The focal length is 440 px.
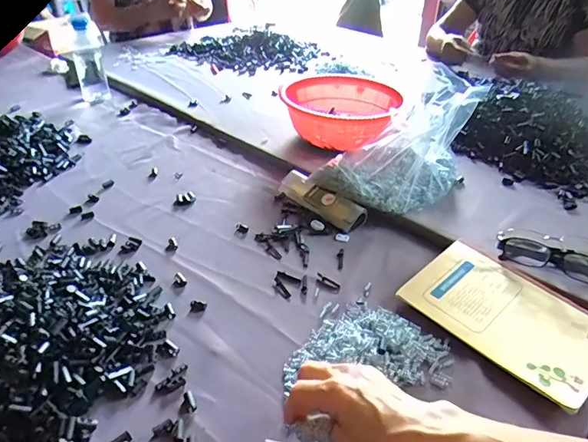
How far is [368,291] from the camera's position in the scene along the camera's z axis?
54.7 cm

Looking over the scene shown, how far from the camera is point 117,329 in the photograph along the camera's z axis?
47.3 cm

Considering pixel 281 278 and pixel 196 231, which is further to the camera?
pixel 196 231

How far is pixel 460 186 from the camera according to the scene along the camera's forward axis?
74.5 centimetres

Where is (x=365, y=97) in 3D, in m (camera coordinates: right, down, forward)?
(0.154, -0.267, 0.941)

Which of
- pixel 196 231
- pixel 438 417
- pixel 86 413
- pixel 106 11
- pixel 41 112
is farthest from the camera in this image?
pixel 106 11

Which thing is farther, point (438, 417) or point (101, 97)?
point (101, 97)

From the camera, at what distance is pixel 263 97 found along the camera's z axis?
1.074 metres

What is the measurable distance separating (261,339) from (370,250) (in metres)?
0.215

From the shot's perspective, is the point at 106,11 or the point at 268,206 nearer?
the point at 268,206

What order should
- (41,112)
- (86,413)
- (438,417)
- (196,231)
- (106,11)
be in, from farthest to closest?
1. (106,11)
2. (41,112)
3. (196,231)
4. (86,413)
5. (438,417)

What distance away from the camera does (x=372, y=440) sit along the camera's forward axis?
32.9cm

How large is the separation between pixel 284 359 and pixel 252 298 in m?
0.097

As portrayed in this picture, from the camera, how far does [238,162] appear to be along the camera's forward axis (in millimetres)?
833

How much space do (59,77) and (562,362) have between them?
4.253ft

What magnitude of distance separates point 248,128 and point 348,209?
38.0 cm

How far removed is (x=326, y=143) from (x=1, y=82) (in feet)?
3.151

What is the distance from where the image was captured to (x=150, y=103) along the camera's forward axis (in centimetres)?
105.3

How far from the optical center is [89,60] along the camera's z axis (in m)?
1.046

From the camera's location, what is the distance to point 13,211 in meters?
0.683

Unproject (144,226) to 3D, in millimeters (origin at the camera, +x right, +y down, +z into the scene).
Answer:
(-221, 8, 657)

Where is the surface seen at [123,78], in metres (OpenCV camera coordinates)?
(-0.458, -0.381, 1.183)

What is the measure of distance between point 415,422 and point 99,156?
739mm
